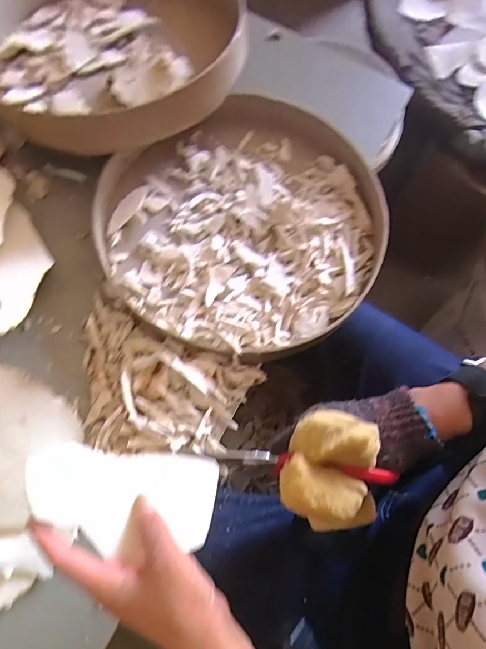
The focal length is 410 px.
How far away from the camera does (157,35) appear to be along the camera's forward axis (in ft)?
1.784

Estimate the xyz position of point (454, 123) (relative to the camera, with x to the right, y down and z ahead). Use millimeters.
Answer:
(356, -320, 773)

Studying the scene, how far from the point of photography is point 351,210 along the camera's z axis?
49.7cm

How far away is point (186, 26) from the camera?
1.936ft

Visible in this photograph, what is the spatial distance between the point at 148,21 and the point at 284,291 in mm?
357

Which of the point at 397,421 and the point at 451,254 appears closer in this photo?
the point at 397,421

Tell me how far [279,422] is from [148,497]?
370 mm

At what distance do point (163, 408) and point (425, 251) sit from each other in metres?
0.782

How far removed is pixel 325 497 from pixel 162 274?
295mm

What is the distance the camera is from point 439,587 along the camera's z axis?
0.208m

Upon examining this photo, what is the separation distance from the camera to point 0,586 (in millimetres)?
333

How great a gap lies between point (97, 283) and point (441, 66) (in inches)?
28.94

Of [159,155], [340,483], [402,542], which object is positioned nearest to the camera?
[340,483]

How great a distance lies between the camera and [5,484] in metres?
0.341

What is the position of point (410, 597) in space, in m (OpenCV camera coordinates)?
(0.120, 0.196, 0.262)

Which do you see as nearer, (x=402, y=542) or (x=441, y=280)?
(x=402, y=542)

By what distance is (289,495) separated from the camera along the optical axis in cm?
27.4

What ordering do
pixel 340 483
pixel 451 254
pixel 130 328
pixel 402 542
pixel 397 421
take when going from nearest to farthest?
pixel 340 483, pixel 397 421, pixel 402 542, pixel 130 328, pixel 451 254

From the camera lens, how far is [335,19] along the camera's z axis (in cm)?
95.1

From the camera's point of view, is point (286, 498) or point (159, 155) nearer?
point (286, 498)

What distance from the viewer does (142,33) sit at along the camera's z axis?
21.56 inches

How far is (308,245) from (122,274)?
0.671 feet

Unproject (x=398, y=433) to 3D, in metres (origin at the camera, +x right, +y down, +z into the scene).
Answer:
(0.117, 0.085, 0.298)
